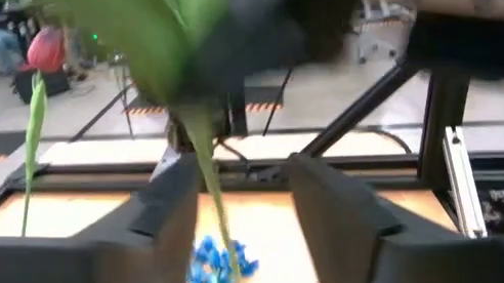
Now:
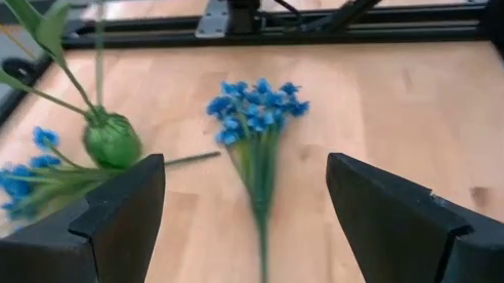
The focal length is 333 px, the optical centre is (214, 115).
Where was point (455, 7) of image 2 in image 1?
[393, 158]
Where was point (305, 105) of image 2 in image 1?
[254, 264]
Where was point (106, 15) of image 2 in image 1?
[63, 158]
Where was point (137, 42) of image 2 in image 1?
[89, 188]
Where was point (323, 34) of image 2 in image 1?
[272, 184]
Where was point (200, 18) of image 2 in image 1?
[155, 165]
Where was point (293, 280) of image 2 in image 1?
out of view
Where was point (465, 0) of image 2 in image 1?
[402, 150]
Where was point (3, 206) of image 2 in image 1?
out of view
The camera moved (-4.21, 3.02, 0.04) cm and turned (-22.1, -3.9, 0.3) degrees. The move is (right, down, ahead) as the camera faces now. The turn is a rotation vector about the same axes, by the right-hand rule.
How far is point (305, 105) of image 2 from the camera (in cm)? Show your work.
Match in image 1: (254, 264)
Lens distortion: small
Without the rotation = (254, 264) rotated by (22.1, 3.9, -0.3) degrees = (273, 127)
Parallax in x = 273 − 305 = -32 px
Pixels from centre = 273 − 214 = 59 px
Depth = (focal length × move right − pixels from centre × move ahead) ÷ parallax = (333 × (-4.21) − 59 × 0.04) ÷ (-32) = (-1401.93 − 2.36) ÷ (-32) = -1404.29 ÷ (-32) = 43.9 cm
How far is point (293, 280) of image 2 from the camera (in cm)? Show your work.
Match in image 1: out of view, so can't triangulate
Depth by eye ≈ 30.7 cm
